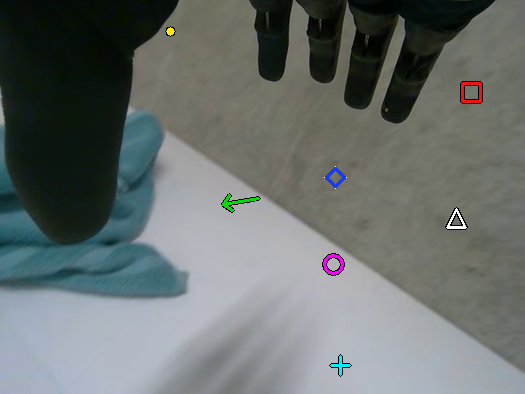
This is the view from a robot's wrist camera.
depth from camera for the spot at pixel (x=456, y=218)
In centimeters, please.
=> 58.0 cm
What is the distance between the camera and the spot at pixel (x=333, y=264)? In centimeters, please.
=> 62.9 cm
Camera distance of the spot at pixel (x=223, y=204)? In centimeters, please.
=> 66.0 cm
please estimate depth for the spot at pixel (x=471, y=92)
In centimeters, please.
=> 54.0 cm
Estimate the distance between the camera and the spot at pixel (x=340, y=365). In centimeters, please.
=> 43.5 cm
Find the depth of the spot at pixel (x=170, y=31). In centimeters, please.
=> 82.4 cm
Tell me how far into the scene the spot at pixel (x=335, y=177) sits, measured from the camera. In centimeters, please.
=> 67.6 cm
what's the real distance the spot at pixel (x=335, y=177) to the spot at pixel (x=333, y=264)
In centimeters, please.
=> 17.7 cm
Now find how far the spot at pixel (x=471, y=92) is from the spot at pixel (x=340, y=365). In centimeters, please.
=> 48.5 cm
